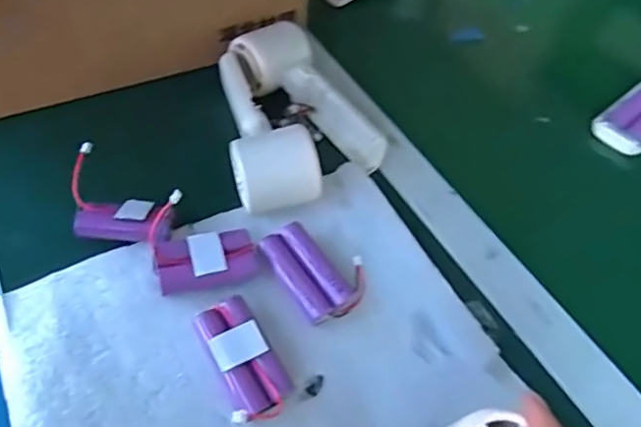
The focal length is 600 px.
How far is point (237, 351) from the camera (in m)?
0.346
